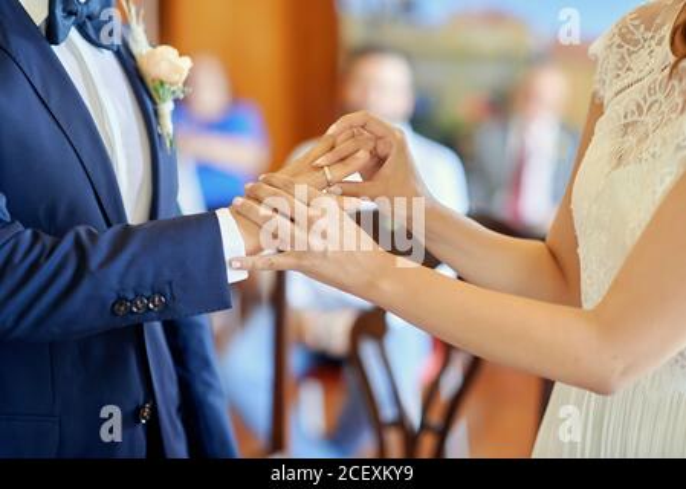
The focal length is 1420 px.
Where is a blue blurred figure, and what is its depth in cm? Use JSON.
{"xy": [338, 307], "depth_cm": 400.1}
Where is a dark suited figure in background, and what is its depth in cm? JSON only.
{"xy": [526, 155], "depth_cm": 471.0}
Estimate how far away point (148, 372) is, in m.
1.865
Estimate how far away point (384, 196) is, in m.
2.005
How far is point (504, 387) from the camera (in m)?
4.396
